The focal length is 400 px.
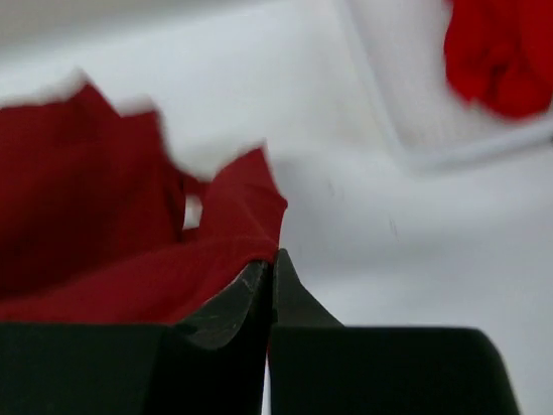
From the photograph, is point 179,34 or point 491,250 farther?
point 179,34

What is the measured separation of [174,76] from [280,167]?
0.20 m

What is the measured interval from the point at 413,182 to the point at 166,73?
368mm

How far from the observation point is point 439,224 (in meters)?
0.49

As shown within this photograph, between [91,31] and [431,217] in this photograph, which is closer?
[431,217]

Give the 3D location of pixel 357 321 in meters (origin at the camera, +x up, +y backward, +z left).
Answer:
(-0.137, -0.472, -0.097)

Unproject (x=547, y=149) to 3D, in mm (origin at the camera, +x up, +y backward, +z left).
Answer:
(76, -502, -355)

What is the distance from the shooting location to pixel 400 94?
51.5cm

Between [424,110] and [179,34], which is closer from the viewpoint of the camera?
[424,110]

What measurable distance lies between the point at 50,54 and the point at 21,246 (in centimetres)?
35.0

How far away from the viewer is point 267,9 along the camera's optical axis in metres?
0.57

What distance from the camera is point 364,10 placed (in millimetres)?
541

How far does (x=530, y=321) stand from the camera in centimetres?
46.1

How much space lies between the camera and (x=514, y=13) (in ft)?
1.40

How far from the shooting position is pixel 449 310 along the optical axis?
0.47m

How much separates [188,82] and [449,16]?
0.37 m

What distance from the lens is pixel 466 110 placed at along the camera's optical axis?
19.92 inches

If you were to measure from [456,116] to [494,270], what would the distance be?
0.661 feet

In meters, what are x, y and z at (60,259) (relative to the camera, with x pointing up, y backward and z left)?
(-0.047, -0.365, 0.197)

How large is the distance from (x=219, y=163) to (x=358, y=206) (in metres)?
0.19

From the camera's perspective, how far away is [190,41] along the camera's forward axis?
56.2 centimetres
